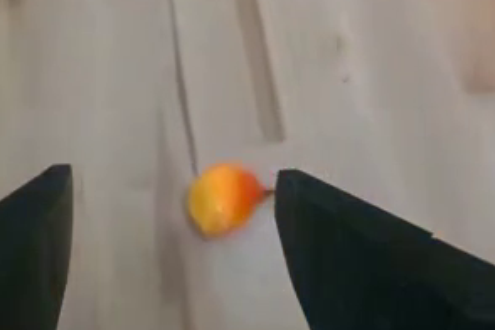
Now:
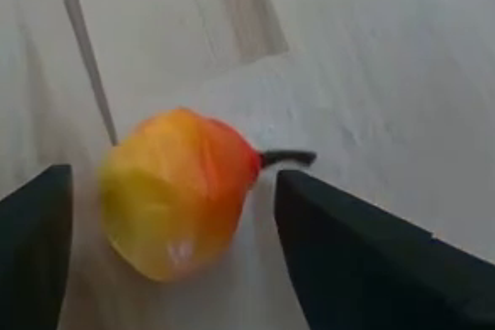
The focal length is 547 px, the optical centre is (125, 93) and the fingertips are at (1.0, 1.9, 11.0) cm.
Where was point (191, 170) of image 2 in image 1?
[230, 192]
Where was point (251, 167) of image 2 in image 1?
[259, 194]
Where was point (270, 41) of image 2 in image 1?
[279, 134]
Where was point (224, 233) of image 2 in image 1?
[242, 219]
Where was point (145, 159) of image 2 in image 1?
[210, 185]
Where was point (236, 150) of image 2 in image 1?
[254, 186]
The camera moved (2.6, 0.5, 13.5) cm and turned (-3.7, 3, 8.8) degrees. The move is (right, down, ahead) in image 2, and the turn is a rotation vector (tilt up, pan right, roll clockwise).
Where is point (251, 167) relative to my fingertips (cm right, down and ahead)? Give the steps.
In image 1: (259, 194)
Lens distortion: small, but the parallax is too slight for a reliable depth
Depth ≈ 10.8 cm
Right of the camera = (x - centre x) · depth / focal length = (251 - 125) · 10.8 / 547 = 2.5 cm
Down from the camera = (y - centre y) · depth / focal length = (167 - 93) · 10.8 / 547 = 1.5 cm
From the fingertips = (right, down, depth) - fingertips = (2.5, 1.5, 10.8) - (1.0, 1.9, 11.0) = (1.5, -0.4, -0.2) cm
Between the fingers? yes
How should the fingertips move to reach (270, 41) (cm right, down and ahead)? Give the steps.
In image 1: (279, 134)
Lens distortion: small
Corrected for the turn = (279, 134) rotated by (3.7, -3, -8.8) degrees = (250, 77)
Disparity in y = 77 - 41 = 36 px
Pixels from centre = 77 - 93 = -16 px
Depth = (focal length · move down - pixels from centre · move ahead) / disparity = (547 · 0.5 - (-16) · 13.5) / 36 = (273.5 - (-216)) / 36 = 489.5 / 36 = 13.6 cm
Right of the camera = (x - centre x) · depth / focal length = (270 - 125) · 13.6 / 547 = 3.6 cm
Down from the camera = (y - centre y) · depth / focal length = (41 - 93) · 13.6 / 547 = -1.3 cm
From the fingertips = (right, down, depth) - fingertips = (3.6, -1.3, 13.6) - (1.0, 1.9, 11.0) = (2.6, -3.2, 2.6) cm
Between the fingers? no
